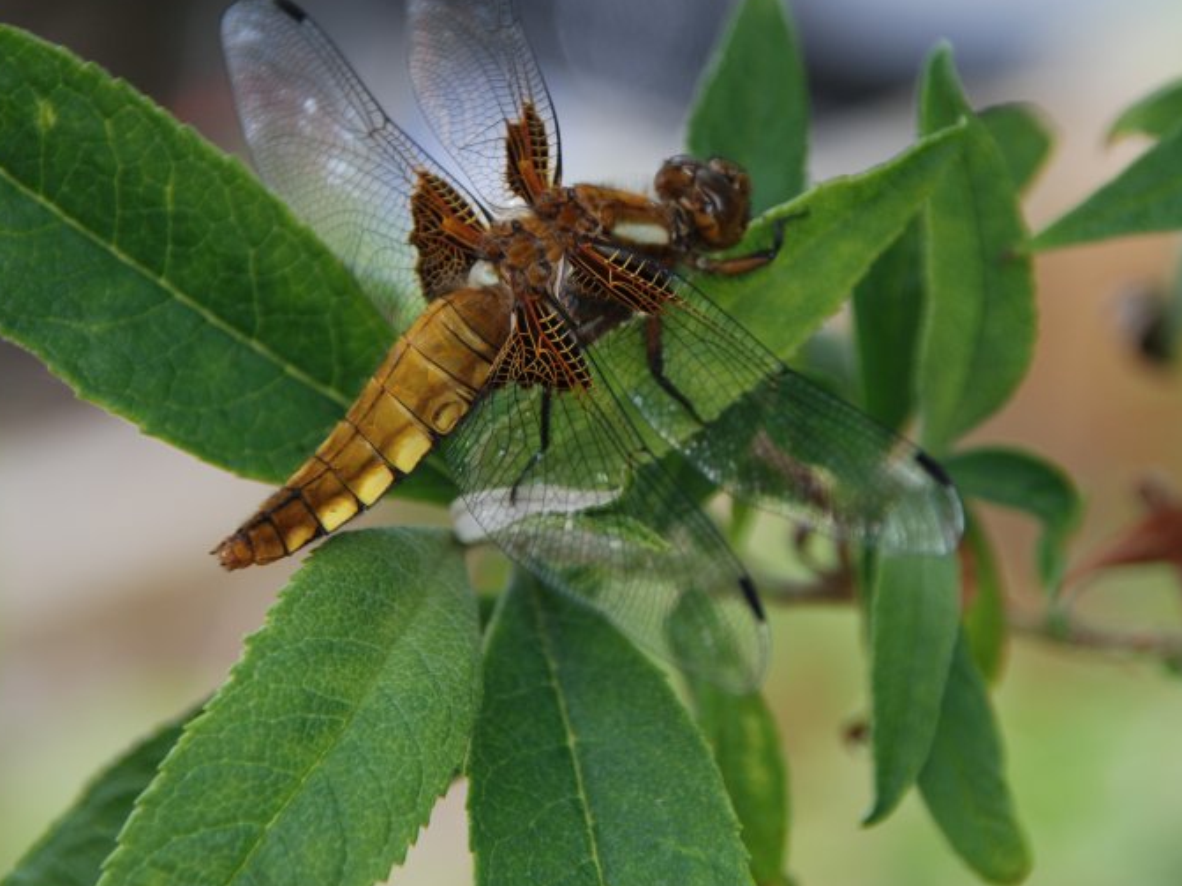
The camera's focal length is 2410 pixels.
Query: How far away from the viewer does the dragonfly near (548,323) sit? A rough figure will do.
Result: 17 centimetres.
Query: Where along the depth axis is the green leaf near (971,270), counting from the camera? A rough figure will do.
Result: 16 centimetres.
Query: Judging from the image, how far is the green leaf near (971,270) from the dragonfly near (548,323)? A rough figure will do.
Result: 3 centimetres.
